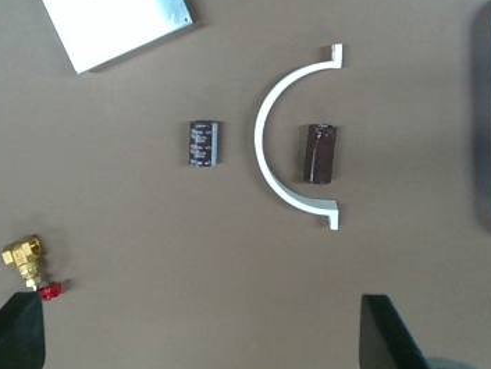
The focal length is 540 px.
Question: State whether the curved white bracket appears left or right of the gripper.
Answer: right

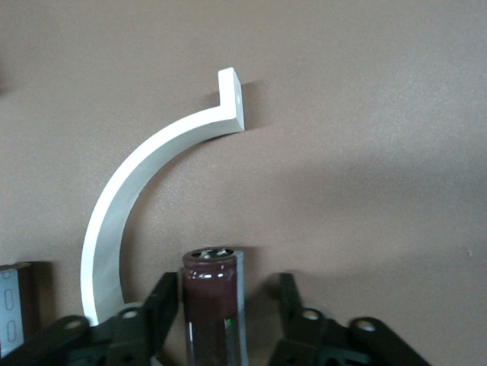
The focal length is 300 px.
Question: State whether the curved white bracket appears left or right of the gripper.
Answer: left

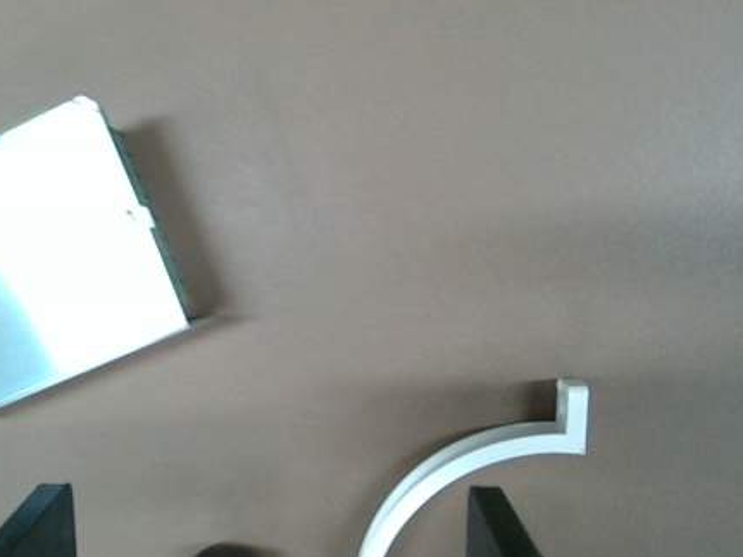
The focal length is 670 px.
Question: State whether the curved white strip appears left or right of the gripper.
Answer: right

